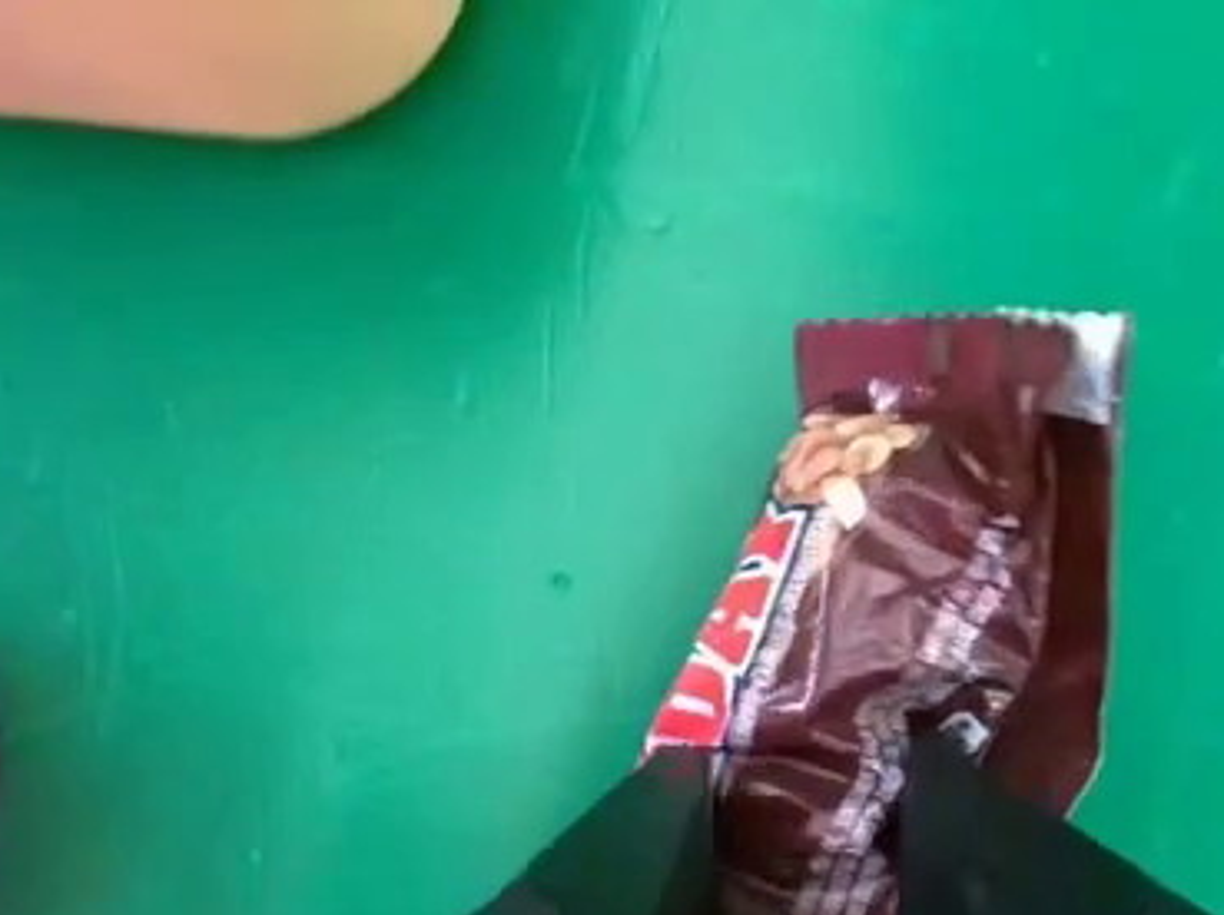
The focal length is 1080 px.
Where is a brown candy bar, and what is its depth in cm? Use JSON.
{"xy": [907, 618], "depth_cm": 9.6}
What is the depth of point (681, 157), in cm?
12.1
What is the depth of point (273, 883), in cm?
11.9
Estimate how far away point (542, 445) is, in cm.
12.0
